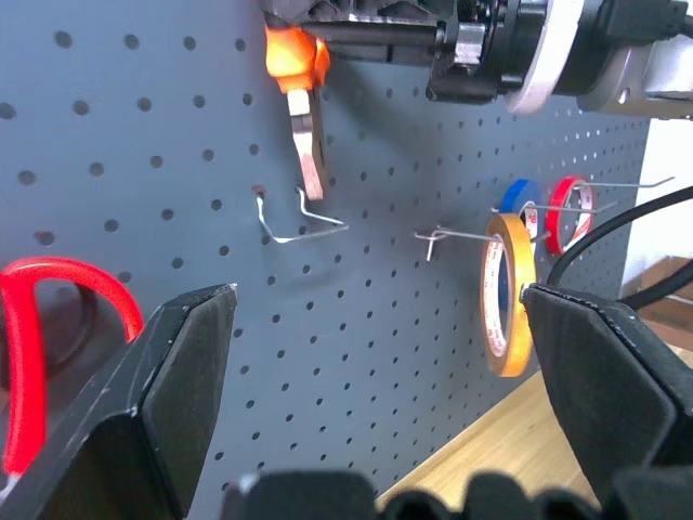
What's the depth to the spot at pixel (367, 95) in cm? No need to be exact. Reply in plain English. I'd estimate 26cm.
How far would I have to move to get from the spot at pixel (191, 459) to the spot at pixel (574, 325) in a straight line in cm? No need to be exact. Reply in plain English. Around 8cm.
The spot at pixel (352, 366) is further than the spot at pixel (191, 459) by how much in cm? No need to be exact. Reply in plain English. I'd say 23cm.
